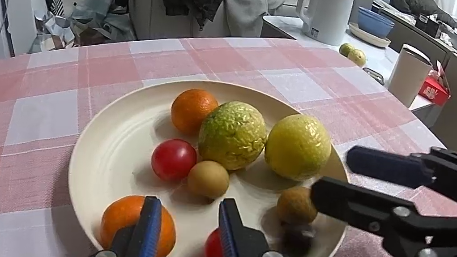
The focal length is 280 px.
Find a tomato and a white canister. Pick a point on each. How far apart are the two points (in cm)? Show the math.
Tomato: at (173, 159), depth ≈ 21.6 cm
White canister: at (412, 66), depth ≈ 53.2 cm
Offset across the image ≈ 62.8 cm
Depth offset = 53.2 - 21.6 = 31.6 cm
Straight-line distance = √(offset across the image² + depth offset²) = √(62.8² + 31.6²) = 70.3 cm
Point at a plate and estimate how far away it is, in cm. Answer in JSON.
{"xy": [108, 167], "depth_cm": 23.1}
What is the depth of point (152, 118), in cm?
28.4
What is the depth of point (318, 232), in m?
0.193
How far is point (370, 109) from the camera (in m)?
0.374
